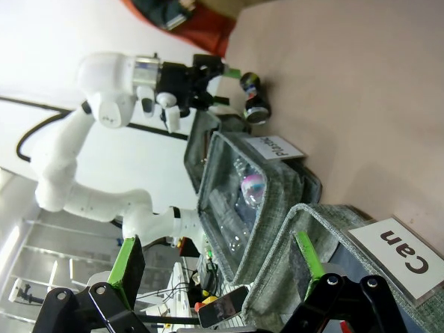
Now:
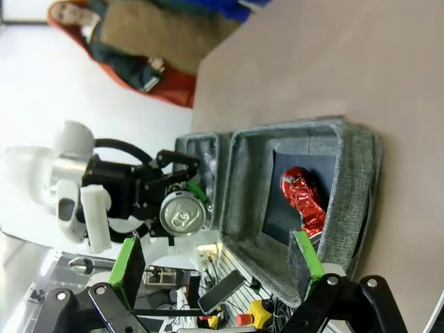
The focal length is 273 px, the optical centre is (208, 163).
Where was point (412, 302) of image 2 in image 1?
out of view
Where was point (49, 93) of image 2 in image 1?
[53, 22]
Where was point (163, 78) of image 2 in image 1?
[191, 18]
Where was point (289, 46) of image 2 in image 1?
[413, 80]
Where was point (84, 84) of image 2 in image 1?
[94, 14]
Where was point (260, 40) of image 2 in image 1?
[353, 31]
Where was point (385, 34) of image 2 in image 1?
out of view
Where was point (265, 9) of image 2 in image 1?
out of view
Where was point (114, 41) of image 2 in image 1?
out of view
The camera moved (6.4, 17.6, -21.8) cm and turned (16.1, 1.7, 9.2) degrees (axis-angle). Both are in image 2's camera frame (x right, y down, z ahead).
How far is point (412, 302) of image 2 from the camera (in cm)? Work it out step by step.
Same point in image 1: out of view, so can't triangulate
Estimated depth ≈ 20.1 cm
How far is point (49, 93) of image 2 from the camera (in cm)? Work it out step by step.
Same point in image 1: (53, 22)
Lens distortion: too large to triangulate
Estimated depth ≈ 142.5 cm
